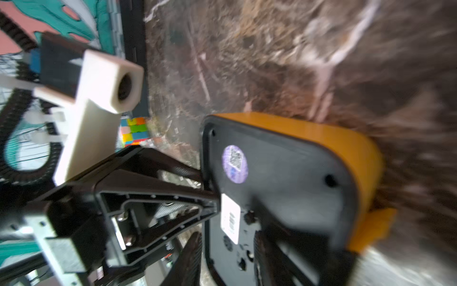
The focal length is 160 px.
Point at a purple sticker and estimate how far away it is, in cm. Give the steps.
Location: (234, 159)
Opposite edges: (230, 145), (239, 183)
Size in the image = sqrt((239 - 230)^2 + (183 - 145)^2) = 39 px
Real size ≈ 2.3 cm
Depth = focal length * real size / size in the image = 160 * 2.3 / 39 = 9.4 cm
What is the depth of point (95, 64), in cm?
9.3
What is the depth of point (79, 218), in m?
0.103
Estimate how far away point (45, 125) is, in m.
0.115
